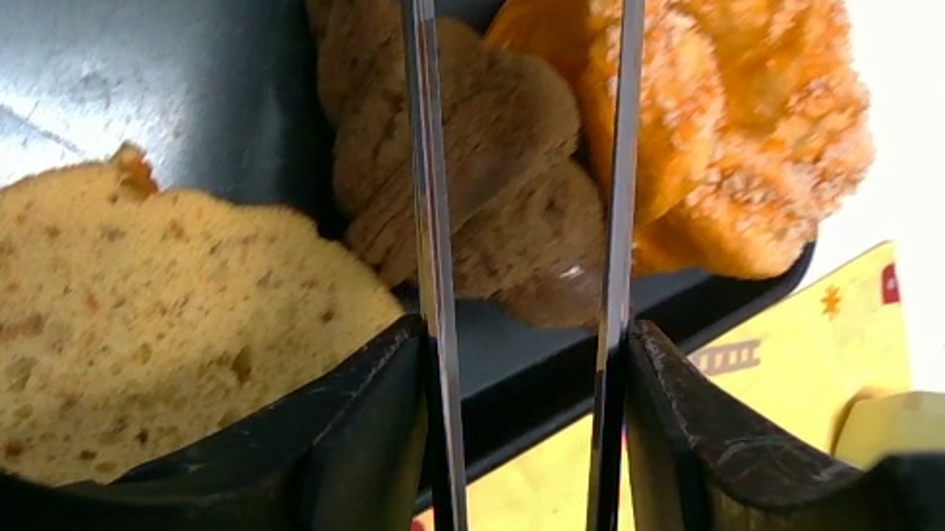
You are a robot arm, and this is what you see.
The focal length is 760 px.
In a Ken Burns effect going from the bread @ (130, 318) to the large seeded orange pastry @ (754, 144), does the view drift right or left? Right
If I slice the image with a vertical cut through the gripper, which piece, left or right, would contain the large seeded orange pastry @ (754, 144)? Right
Which vertical rule-of-thirds line is the bread @ (130, 318) farther from: left or right? Right
If y counts upward from the bottom of the image, does min(y of the large seeded orange pastry @ (754, 144), y of the bread @ (130, 318)) equal the y of the large seeded orange pastry @ (754, 144)? No
If a printer prints this photo starting from its top edge, which of the large seeded orange pastry @ (754, 144) or the bread @ (130, 318) gets printed first? The large seeded orange pastry
